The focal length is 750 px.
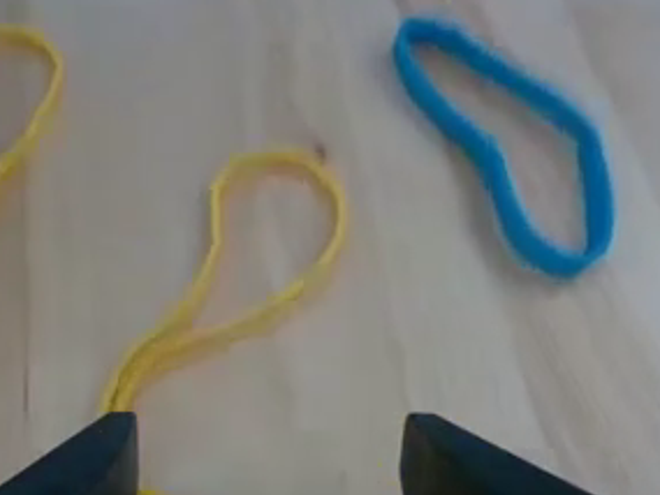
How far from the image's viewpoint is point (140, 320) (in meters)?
0.140

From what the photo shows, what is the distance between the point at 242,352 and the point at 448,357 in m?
0.041

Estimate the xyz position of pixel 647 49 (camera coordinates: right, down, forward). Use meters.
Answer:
(0.081, -0.051, 0.218)

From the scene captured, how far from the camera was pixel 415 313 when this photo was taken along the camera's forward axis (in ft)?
0.509

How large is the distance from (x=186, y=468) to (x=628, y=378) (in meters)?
0.090

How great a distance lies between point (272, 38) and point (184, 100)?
32mm

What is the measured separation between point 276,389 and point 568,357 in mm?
60

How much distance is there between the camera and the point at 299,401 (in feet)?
0.454

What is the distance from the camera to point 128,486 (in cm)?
8.8

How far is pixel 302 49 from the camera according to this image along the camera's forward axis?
0.192 metres

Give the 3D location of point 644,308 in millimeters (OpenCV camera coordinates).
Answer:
(64, 13, 169)

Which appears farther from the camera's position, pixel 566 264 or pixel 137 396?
pixel 566 264

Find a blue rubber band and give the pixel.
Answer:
(506, 172)

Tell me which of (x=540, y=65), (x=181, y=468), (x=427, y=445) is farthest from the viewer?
(x=540, y=65)

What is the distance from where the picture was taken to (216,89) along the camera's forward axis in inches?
7.02

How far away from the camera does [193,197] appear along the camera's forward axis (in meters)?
0.160

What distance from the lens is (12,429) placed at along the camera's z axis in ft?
0.403

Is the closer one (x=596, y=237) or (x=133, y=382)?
(x=133, y=382)
